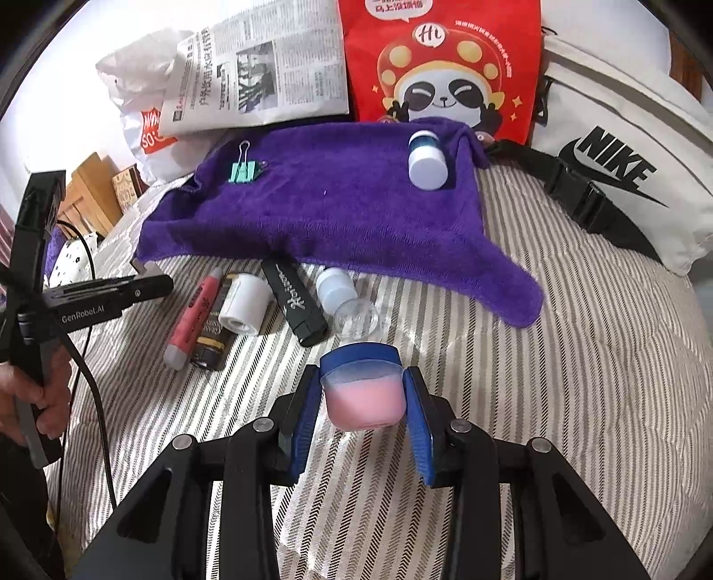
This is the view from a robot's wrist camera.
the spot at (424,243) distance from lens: 15.5 centimeters
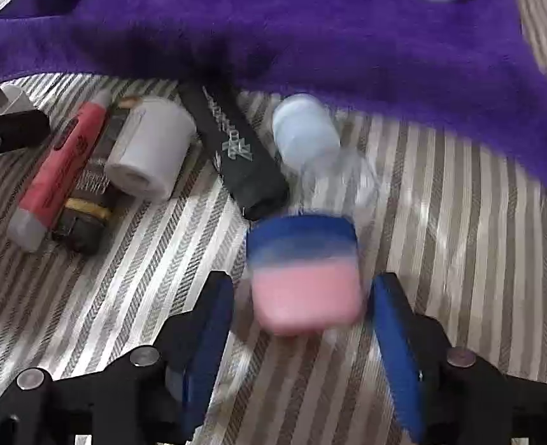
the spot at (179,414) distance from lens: 6.8 centimeters
